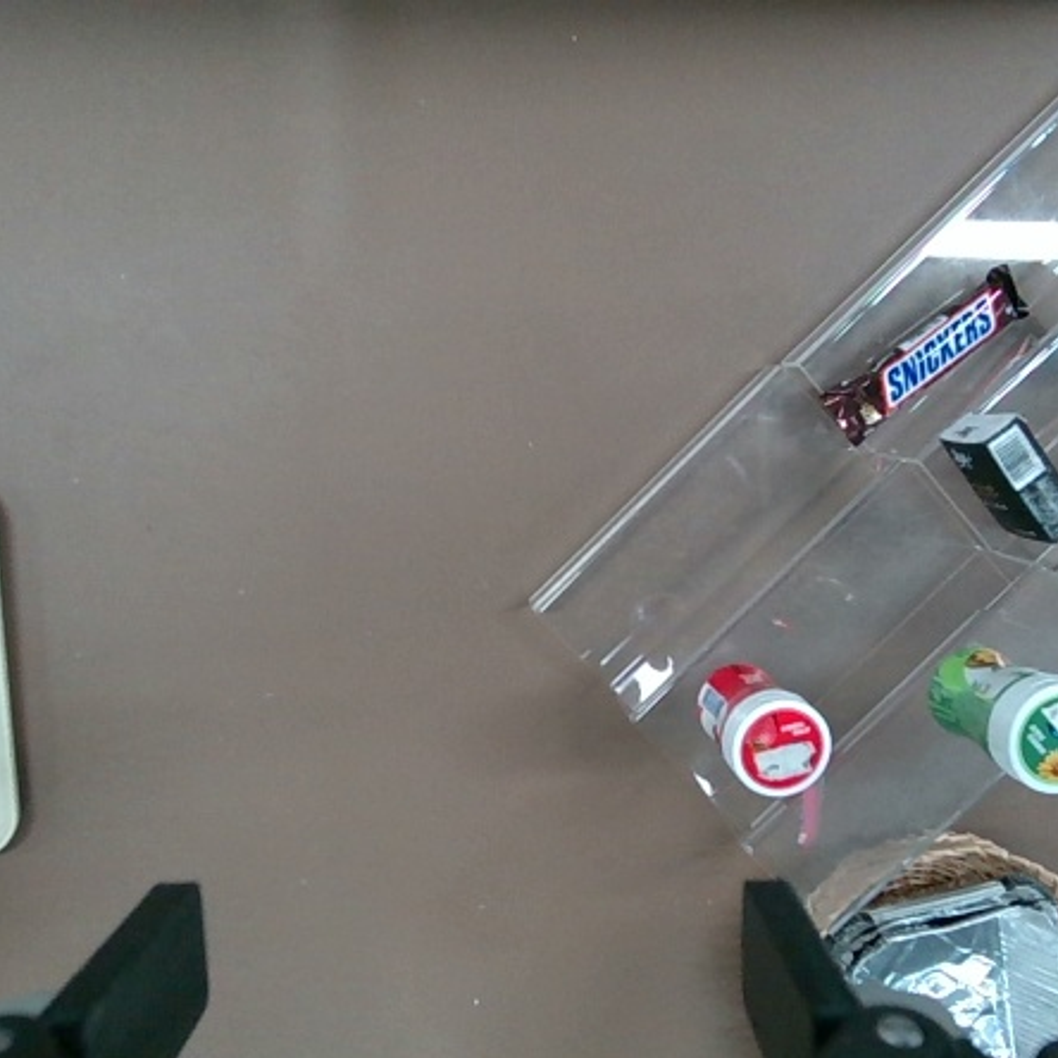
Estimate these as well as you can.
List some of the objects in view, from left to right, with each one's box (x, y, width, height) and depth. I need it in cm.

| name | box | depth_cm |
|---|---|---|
| white red canister | [698, 665, 134, 133] | 44.2 |
| chocolate candy bar | [822, 264, 205, 182] | 55.6 |

